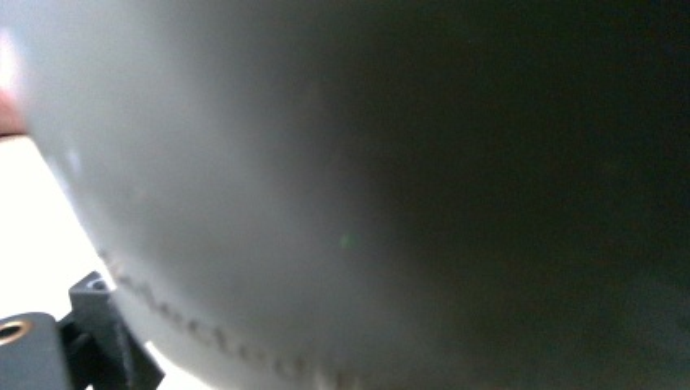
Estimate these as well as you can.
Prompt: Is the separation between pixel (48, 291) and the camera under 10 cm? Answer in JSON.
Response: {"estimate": false}

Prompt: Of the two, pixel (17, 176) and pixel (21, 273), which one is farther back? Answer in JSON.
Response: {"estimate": "pixel (17, 176)"}

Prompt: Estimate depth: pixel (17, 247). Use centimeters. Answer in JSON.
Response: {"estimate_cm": 23.9}

